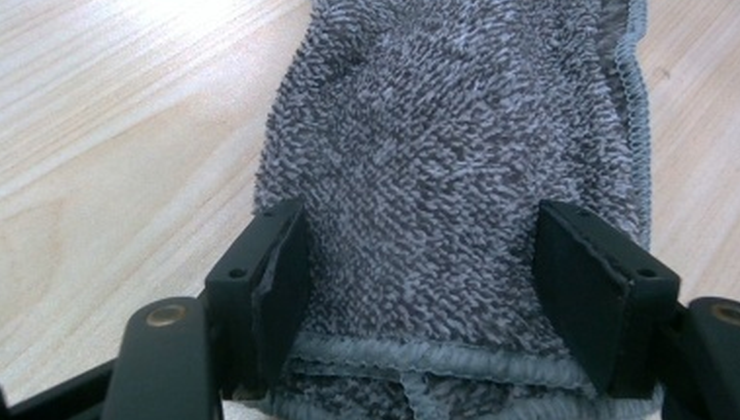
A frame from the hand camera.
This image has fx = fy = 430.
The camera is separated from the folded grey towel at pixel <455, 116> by 3.7 in.
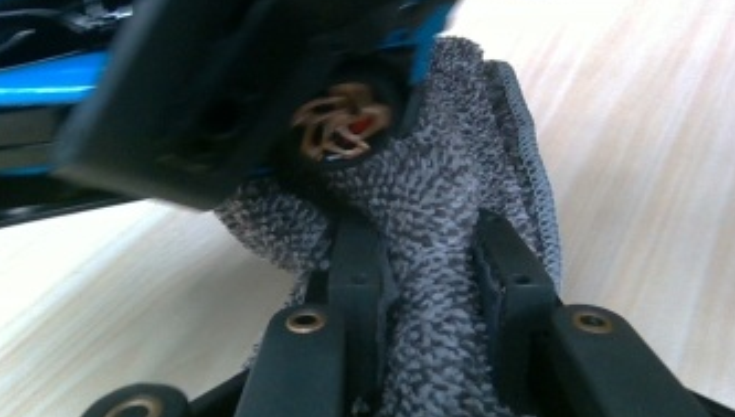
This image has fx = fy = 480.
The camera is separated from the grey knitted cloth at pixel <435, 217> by 3.7 in.
